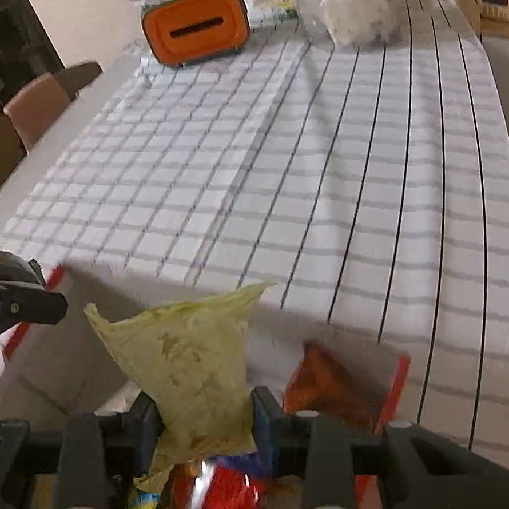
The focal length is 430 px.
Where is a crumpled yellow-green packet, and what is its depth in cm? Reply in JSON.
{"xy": [187, 359], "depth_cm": 12.8}
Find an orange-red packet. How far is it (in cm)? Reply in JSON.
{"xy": [324, 382], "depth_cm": 25.4}
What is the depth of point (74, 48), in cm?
123.1
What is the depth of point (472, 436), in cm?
26.5
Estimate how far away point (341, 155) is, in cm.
47.5
